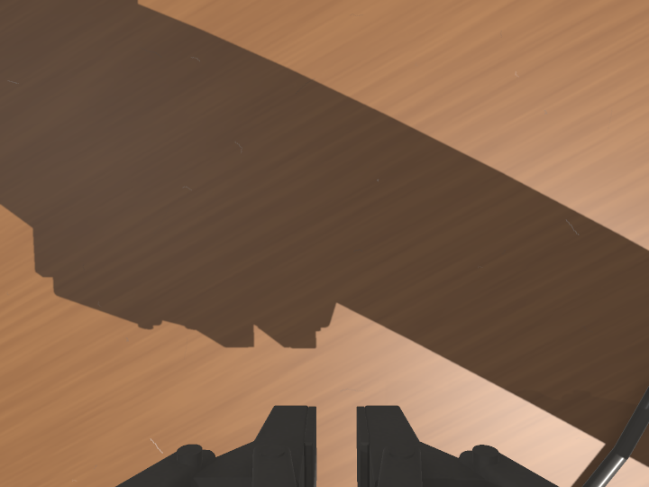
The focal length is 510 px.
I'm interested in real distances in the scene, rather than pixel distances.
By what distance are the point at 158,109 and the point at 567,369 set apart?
15.8cm

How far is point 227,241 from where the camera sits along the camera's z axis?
0.17 m

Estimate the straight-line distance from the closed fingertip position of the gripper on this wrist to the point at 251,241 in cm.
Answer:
7.2

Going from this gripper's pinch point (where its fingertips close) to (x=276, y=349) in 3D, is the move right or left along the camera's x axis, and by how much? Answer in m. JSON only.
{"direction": "left", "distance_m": 0.019}

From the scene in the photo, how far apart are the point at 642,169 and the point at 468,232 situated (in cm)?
5.8

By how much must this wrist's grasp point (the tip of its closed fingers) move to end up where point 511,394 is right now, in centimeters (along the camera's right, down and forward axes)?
(5.8, 0.2, 4.6)

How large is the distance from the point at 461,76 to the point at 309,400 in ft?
0.38

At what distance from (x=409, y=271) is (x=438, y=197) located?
2.6 cm

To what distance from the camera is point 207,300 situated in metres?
0.17

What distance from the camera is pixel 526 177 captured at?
163mm

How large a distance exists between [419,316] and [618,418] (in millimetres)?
72

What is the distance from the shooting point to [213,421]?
0.566ft

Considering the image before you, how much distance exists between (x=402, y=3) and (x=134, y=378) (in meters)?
0.15

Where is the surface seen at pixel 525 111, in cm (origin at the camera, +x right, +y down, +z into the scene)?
(6.3, -4.2, 16.2)

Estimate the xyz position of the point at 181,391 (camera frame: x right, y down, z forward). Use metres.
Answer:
(-0.048, 0.050, 0.172)

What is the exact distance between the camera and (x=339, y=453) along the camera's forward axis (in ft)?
0.56

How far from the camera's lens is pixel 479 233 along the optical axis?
165 mm

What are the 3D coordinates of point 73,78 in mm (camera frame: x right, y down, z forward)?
(-82, -54, 168)

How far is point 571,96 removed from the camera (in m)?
0.16

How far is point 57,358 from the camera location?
0.570 feet

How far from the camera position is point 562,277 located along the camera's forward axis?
16.5 cm
